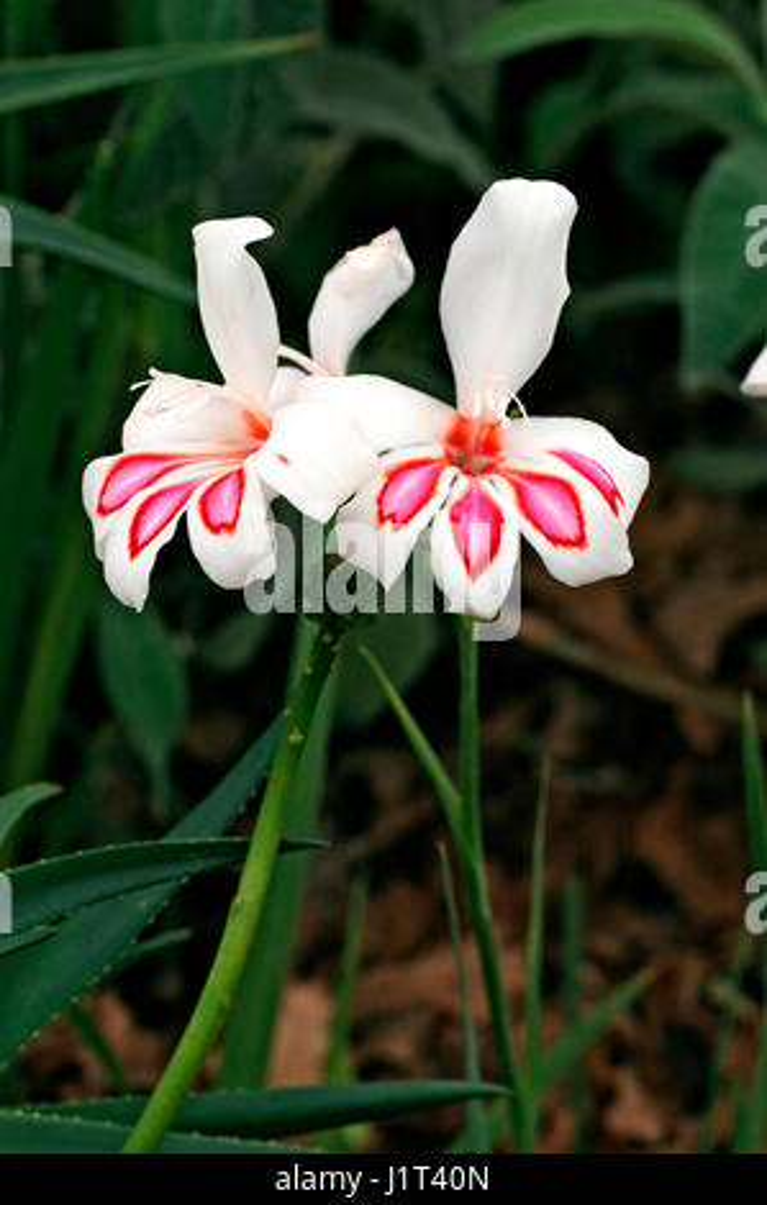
If I'm looking through this camera, how far away is the green leaf at (291,1106)? Roughly is fine. Answer: Roughly 628 mm
is the flower petal at (506,285) over 9 mm wide Answer: Yes
How wide do my fingers need to spread to hold the white flower at (475,437)? Roughly is fine. Answer: Roughly 60 mm
